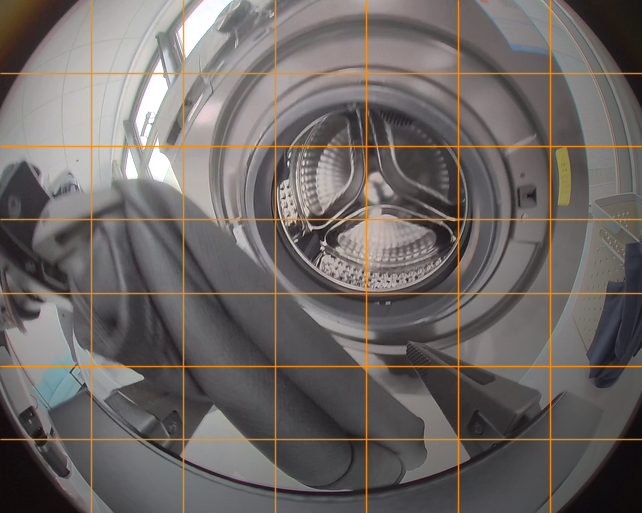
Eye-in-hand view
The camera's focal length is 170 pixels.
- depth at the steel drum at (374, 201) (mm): 436
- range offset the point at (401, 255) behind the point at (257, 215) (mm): 224
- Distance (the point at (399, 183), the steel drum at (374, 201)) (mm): 81
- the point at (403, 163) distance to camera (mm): 357
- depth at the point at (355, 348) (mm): 306
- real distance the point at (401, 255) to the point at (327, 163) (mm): 333
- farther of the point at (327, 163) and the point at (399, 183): point at (327, 163)
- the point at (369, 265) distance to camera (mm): 512
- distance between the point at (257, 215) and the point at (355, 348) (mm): 295
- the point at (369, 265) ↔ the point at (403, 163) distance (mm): 295
